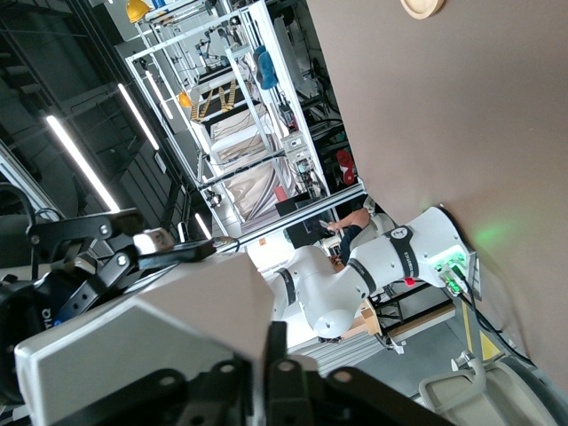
Input: Using depth, how far is the cup near (x=151, y=328) from the spot at pixel (x=334, y=327)? Answer in a sentence.
Output: A straight line from the cup near (x=151, y=328) to the spot at pixel (x=334, y=327) would be 28.6 inches long.
Input: Using depth, how far is the spot at pixel (x=66, y=281) from the spot at pixel (x=204, y=383)? Answer in a sentence.
Output: A straight line from the spot at pixel (x=66, y=281) to the spot at pixel (x=204, y=383) would be 7.9 inches long.
Input: Using depth, how far is the spot at pixel (x=137, y=372) from the spot at pixel (x=437, y=283)? Answer in a sentence.
Output: A straight line from the spot at pixel (x=137, y=372) to the spot at pixel (x=437, y=283) would be 33.8 inches long.
Input: Using depth, how far is the spot at pixel (x=372, y=194) from the spot at pixel (x=500, y=195)? Answer in a sentence.
Output: A straight line from the spot at pixel (x=372, y=194) to the spot at pixel (x=500, y=195) would be 35.5 inches long.
Input: Give the depth of the cup near (x=151, y=328) relative to the camera. Answer in a sentence.
Output: The distance between the lens and the cup near (x=151, y=328) is 5.5 inches.
Input: the depth at the spot at pixel (x=500, y=195)? Answer in a sentence.
Output: The camera is separated from the spot at pixel (x=500, y=195) by 23.4 inches.
Input: Estimate how far from the lens the spot at pixel (x=137, y=372) is. Answer in a sentence.
Output: The spot at pixel (x=137, y=372) is at a depth of 5.5 inches.
Input: What is the depth value of the spot at pixel (x=372, y=194)? Answer in a sentence.
Output: Looking through the camera, the spot at pixel (x=372, y=194) is about 58.8 inches away.
